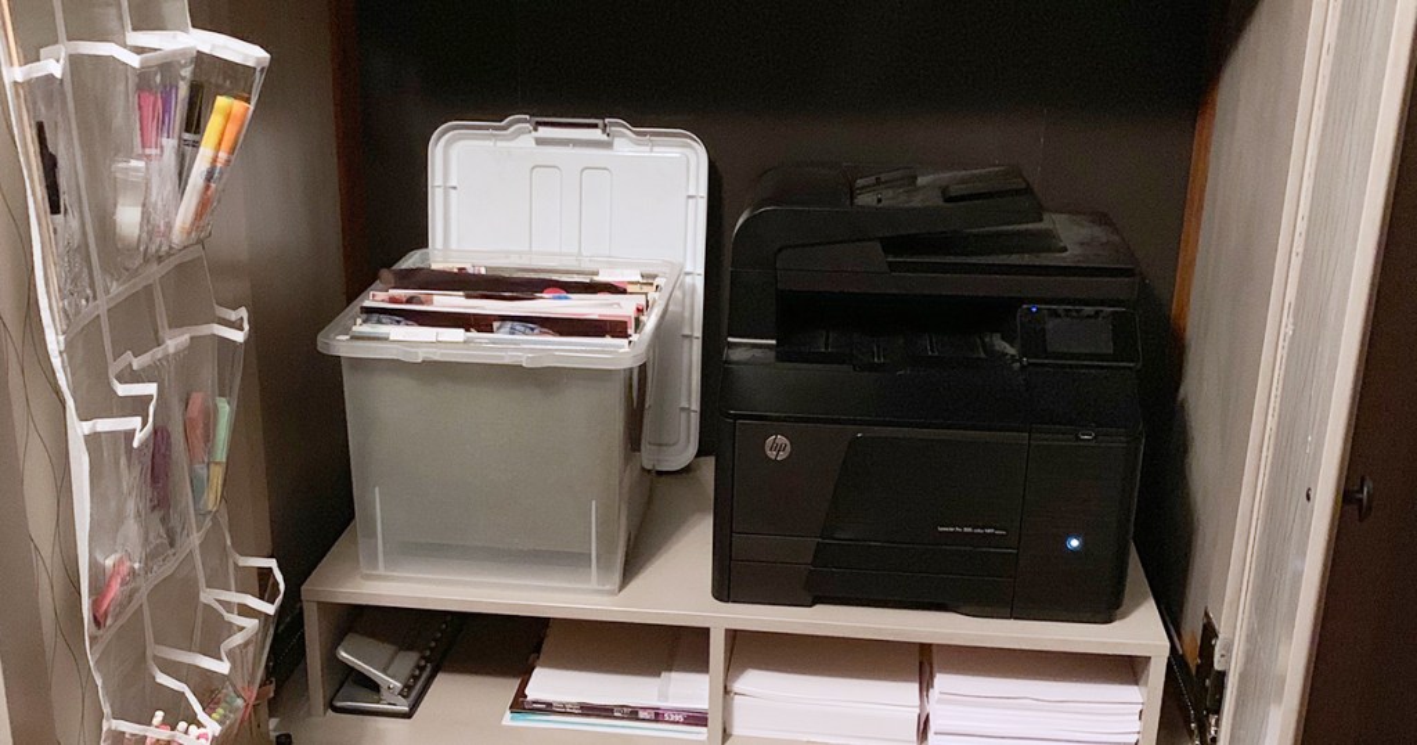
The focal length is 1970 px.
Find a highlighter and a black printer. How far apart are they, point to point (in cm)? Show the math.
Highlighter: pixel (201, 168), depth ~ 159.4 cm
Black printer: pixel (926, 396), depth ~ 186.6 cm
Gap across the image ~ 64.4 cm
Depth gap = 186.6 - 159.4 = 27.2 cm
Straight-line distance = sqrt(gap across the image**2 + depth gap**2) = sqrt(64.4**2 + 27.2**2) = 69.9 cm
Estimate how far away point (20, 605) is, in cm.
153.7
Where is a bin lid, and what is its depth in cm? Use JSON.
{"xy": [590, 222], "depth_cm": 217.2}
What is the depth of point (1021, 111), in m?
2.125
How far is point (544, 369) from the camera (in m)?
1.869
